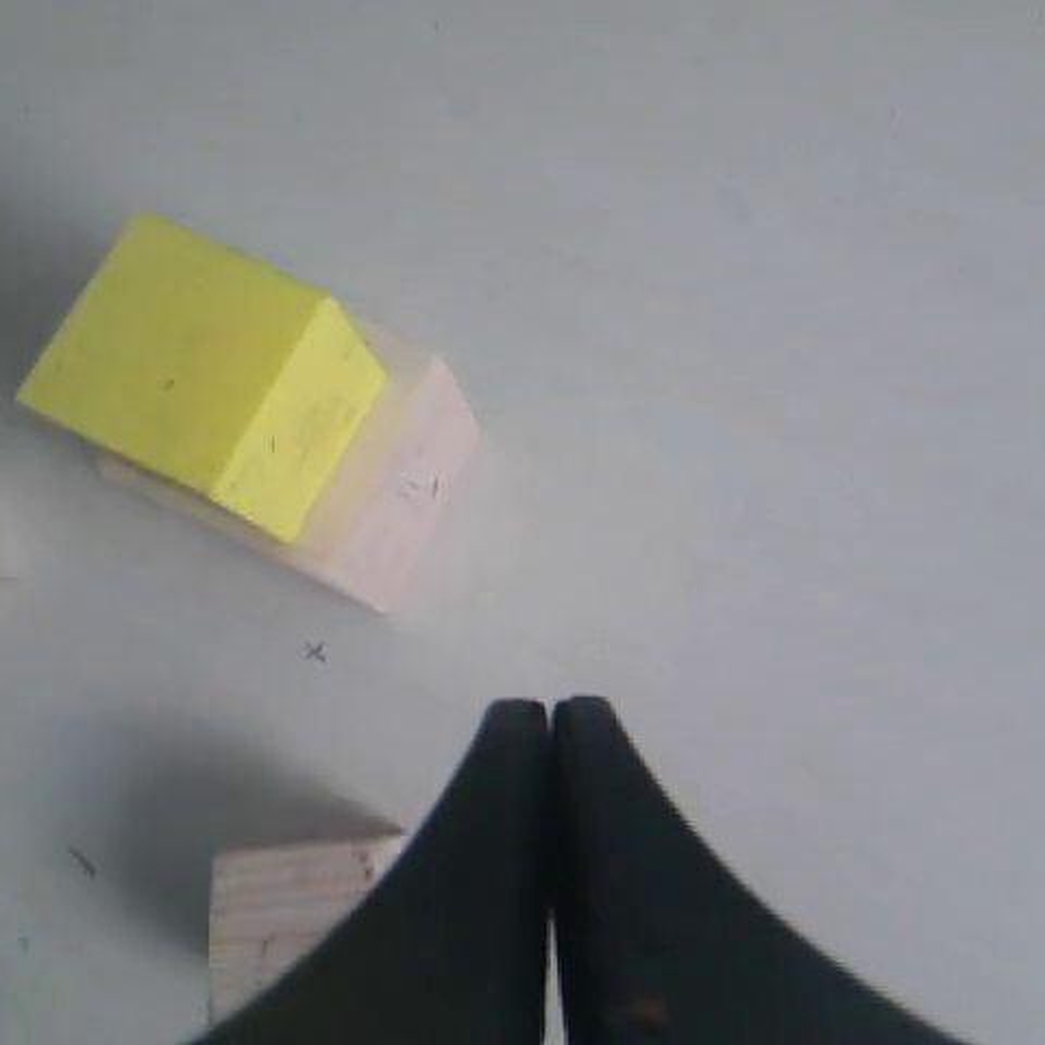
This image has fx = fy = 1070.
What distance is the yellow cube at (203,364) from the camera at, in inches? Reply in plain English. The camera is separated from the yellow cube at (203,364) by 10.6 in.
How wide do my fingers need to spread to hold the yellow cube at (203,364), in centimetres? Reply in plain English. The real width of the yellow cube at (203,364) is roughly 8.0 cm.
